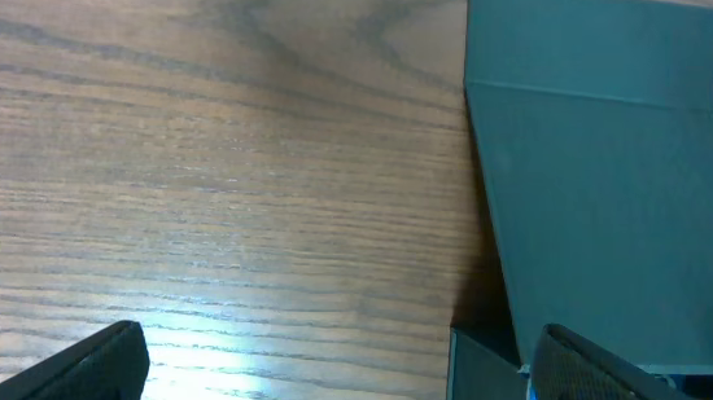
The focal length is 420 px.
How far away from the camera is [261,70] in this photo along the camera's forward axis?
0.26 metres

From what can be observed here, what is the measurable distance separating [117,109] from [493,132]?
23.2 centimetres

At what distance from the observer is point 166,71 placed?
25.0 centimetres

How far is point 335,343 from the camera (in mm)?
269

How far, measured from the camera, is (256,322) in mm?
259

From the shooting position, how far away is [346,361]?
0.27 meters

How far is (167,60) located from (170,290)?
0.461ft

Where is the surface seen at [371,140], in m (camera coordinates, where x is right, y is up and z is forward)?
(0.009, 0.039, 0.275)

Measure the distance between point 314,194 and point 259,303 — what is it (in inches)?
2.99

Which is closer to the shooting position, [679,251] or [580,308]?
[580,308]

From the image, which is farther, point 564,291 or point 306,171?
point 306,171

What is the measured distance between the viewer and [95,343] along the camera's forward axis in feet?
0.25

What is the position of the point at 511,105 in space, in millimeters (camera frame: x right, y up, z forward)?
(103, 63, 285)

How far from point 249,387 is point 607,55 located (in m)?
0.34

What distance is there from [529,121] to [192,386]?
272mm

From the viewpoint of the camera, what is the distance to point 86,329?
0.784 ft

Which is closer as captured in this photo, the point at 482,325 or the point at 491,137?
the point at 491,137

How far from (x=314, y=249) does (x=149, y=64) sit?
0.15m

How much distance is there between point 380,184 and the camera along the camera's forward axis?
0.28m

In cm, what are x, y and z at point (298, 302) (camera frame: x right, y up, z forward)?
(-3.7, -6.4, 26.5)

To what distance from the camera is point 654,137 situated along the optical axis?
0.30 metres
